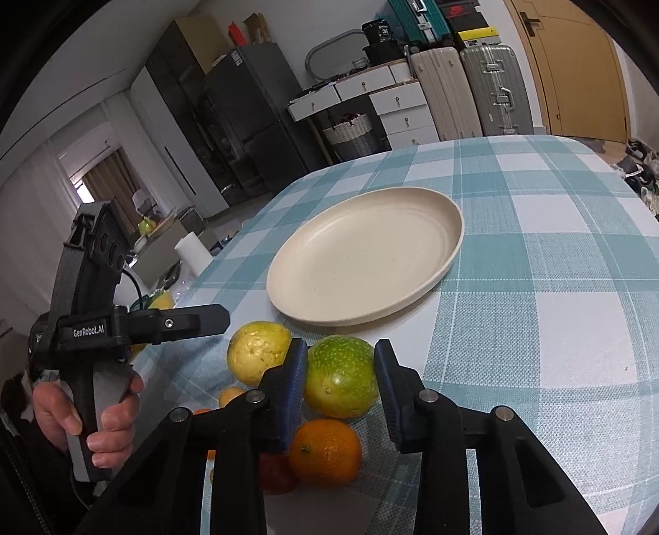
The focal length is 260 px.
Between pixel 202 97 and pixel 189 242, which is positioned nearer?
pixel 189 242

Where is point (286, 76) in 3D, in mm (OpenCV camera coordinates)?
(-383, -1656, 1743)

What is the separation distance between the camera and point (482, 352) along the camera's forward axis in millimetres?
130

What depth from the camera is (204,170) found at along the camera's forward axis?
255.2 cm

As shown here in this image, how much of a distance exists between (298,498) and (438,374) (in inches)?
4.53

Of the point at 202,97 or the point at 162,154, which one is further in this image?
the point at 162,154

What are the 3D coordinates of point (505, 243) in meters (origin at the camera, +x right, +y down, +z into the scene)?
(0.152, -0.024, 0.185)

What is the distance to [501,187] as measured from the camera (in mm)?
248

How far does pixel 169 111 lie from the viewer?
206.1 centimetres

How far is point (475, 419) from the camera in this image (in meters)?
0.060

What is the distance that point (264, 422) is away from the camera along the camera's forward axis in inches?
2.61

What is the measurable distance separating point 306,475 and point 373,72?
1799 millimetres

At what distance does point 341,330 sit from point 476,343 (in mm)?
102

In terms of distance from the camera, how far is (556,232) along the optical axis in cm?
16.2

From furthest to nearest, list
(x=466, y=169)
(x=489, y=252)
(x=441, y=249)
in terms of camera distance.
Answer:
1. (x=466, y=169)
2. (x=441, y=249)
3. (x=489, y=252)

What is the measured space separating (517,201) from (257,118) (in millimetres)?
2094

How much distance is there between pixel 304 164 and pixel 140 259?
1.426 meters

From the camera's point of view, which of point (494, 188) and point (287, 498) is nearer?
point (287, 498)

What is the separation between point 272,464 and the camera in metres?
0.104

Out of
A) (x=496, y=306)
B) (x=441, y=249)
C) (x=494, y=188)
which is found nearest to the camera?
(x=496, y=306)

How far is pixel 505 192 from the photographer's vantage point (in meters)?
0.239

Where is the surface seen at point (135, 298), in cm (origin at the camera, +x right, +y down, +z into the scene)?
(-67.1, 9.2, 69.5)

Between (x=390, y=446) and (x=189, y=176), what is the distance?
3357 mm
